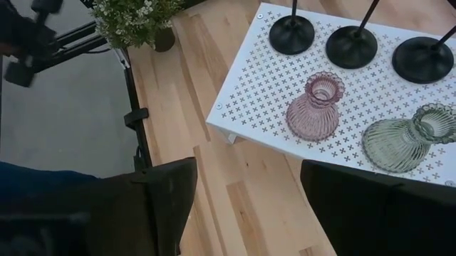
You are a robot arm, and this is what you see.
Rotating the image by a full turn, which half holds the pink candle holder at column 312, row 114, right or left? Right
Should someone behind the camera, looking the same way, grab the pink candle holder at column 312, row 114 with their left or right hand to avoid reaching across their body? Right
